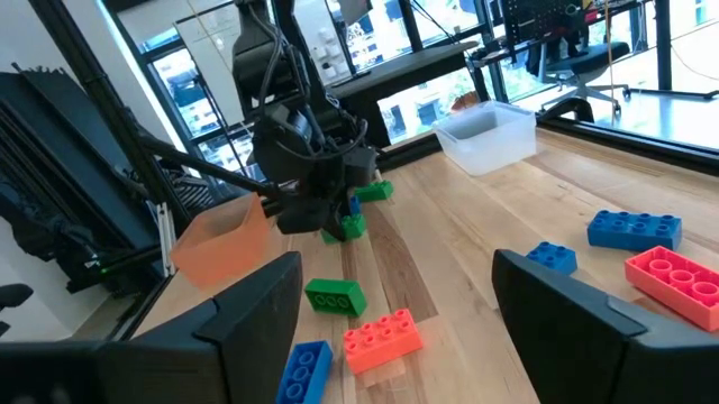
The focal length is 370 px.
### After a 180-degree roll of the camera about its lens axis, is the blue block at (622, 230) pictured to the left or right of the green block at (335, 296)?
left

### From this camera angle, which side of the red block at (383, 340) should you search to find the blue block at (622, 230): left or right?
right

